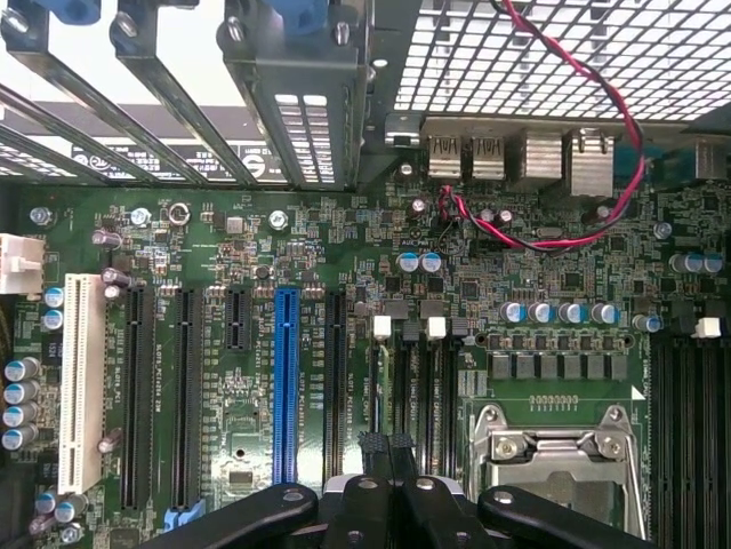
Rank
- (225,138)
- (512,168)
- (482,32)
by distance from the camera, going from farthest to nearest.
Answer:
1. (512,168)
2. (225,138)
3. (482,32)

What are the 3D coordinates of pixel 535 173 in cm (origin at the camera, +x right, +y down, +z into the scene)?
(6.5, -4.1, 17.1)

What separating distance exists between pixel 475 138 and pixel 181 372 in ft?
0.503

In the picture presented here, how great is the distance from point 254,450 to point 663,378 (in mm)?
181

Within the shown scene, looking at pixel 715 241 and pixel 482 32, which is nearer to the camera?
pixel 482 32

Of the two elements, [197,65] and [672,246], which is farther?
[672,246]

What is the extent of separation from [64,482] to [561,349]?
21.0cm

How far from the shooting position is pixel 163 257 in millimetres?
191

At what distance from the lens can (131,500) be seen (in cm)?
17.9

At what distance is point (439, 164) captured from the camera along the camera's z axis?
0.182m

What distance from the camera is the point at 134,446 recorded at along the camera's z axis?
0.181 m

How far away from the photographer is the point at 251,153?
0.480 feet

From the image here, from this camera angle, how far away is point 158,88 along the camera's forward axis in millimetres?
101

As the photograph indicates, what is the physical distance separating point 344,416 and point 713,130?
185 mm

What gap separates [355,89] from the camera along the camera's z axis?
9.8cm

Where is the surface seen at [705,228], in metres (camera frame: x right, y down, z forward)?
(0.155, -0.023, 0.202)

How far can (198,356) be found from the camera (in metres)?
0.189

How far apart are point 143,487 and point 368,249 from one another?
13.6 cm

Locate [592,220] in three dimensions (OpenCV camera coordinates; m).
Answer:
(0.098, -0.026, 0.193)

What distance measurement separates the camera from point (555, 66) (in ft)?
0.413

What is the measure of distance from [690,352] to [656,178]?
0.078 m

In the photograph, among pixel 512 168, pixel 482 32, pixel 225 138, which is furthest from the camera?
pixel 512 168
